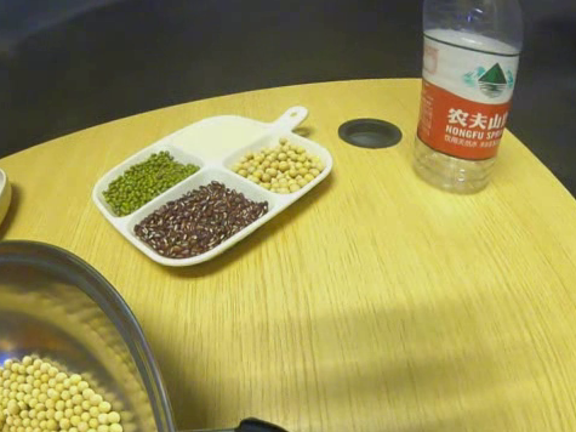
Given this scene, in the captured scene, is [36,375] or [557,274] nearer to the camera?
[36,375]

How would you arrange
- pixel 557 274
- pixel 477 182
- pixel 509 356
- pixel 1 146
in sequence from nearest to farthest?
pixel 509 356, pixel 557 274, pixel 477 182, pixel 1 146

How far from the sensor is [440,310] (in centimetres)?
18.6

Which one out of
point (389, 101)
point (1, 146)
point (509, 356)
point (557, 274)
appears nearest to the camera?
point (509, 356)

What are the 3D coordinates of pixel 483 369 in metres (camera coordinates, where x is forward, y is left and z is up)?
(0.155, -0.096, -0.076)

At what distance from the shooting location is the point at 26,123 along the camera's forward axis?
444 millimetres

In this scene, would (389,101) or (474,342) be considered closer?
(474,342)

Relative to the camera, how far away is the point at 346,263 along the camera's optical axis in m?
0.218

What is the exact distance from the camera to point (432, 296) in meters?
0.193

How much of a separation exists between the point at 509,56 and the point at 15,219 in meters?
0.436

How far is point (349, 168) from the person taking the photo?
295 millimetres

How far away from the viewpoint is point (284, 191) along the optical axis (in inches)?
9.99

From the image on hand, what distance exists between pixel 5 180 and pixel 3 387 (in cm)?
25.9

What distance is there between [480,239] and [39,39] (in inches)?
20.68

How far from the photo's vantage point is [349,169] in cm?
29.4

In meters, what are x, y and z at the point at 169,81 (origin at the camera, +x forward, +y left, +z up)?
(0.447, 0.139, 0.197)

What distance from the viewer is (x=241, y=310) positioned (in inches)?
7.88

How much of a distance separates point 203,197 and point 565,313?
0.806 ft

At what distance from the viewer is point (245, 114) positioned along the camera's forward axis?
404 millimetres

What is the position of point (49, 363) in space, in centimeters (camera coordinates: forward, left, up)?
(17.7, 13.8, -9.0)

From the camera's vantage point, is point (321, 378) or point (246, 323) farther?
point (246, 323)

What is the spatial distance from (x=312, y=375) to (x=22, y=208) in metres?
0.343

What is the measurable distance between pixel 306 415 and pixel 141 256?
0.526 ft
